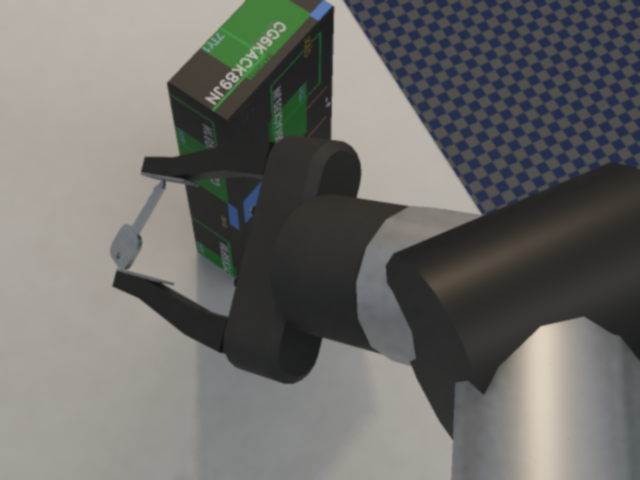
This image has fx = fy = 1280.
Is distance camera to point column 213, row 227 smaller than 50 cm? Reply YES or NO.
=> NO.
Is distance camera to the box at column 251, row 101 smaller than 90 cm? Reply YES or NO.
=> YES.
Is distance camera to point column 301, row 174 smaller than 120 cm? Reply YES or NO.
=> YES.
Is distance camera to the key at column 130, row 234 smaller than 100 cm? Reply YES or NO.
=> YES.
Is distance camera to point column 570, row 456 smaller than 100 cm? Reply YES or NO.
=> YES.
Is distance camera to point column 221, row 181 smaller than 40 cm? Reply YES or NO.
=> NO.
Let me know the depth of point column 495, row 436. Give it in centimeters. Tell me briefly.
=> 41.7 cm.
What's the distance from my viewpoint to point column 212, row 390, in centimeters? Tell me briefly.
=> 79.3 cm or so.
